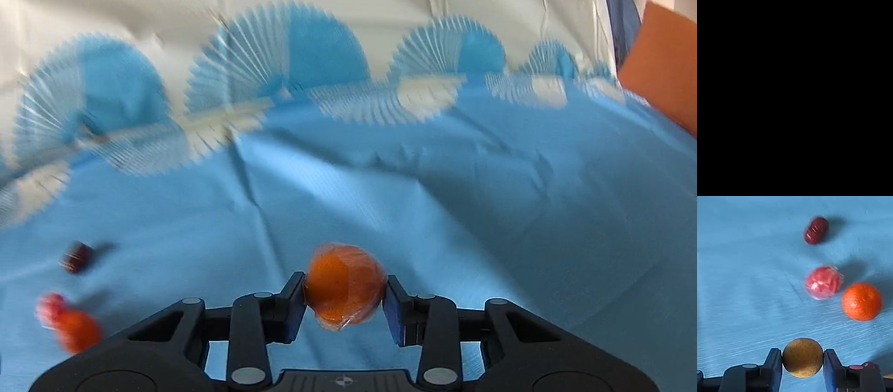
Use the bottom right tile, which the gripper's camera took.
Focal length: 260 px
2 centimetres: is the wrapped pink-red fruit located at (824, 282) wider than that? yes
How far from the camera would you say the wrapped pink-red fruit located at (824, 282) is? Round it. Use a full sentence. The wrapped pink-red fruit located at (824, 282) is at a depth of 24 centimetres.
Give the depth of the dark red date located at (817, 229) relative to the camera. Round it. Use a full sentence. From the viewpoint of this photo, the dark red date located at (817, 229) is 27 centimetres away.
